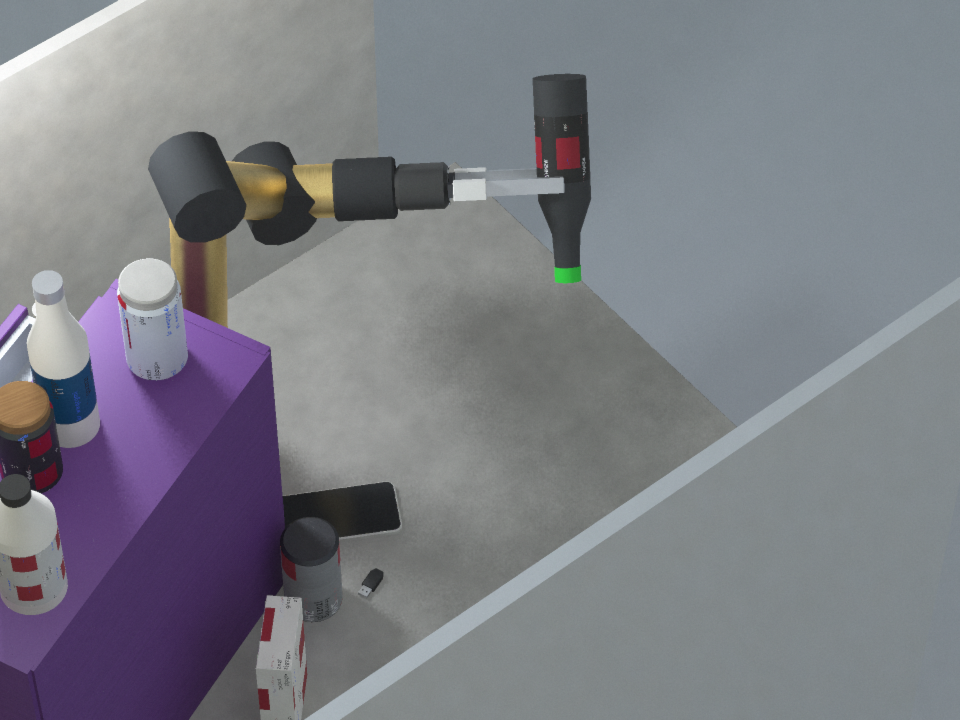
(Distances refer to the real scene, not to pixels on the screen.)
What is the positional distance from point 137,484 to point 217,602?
297 millimetres

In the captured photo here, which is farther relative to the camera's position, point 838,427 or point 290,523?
point 290,523

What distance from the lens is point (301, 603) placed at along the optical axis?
11.434 feet

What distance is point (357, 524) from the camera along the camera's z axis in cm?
372.0

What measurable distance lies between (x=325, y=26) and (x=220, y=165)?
0.698 metres

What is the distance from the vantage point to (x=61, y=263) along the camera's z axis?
13.040ft

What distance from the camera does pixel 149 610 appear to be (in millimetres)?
3329

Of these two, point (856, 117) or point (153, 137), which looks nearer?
point (153, 137)

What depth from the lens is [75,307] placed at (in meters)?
4.053

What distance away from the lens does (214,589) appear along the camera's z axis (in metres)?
3.480

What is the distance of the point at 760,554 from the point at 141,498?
2.059ft

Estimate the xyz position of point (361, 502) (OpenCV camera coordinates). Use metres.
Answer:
(-0.138, 0.166, 3.739)

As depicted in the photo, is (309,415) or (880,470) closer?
(880,470)

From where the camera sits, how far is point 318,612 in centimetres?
362.9

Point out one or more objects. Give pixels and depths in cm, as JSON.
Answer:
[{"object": "bottle", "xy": [564, 161], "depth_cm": 357.4}]

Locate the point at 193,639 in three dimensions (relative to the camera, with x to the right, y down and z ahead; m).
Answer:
(-0.310, 0.303, 3.482)

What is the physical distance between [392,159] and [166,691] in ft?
2.109

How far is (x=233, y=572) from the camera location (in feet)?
11.526
